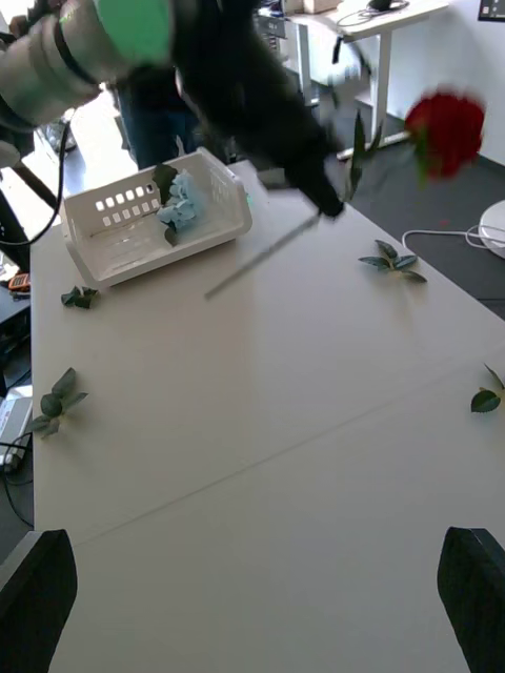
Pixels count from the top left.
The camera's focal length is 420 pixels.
How far from the camera would you say the surface at (x=260, y=302) is?
A. 16.7 cm
B. 75.3 cm
C. 35.5 cm
B
Depth to the blue flower @ (x=184, y=202), please.
A. 91.2 cm
B. 332.9 cm
C. 216.3 cm
D. 140.5 cm
A
Estimate the camera's range to the surface at (x=220, y=496).
A. 105.4 cm
B. 51.3 cm
B
Find the real distance, not the image one, between the blue flower @ (x=184, y=202) and the surface at (x=303, y=365).
A. 193.3 cm
B. 24.9 cm
C. 97.7 cm
D. 49.4 cm
D
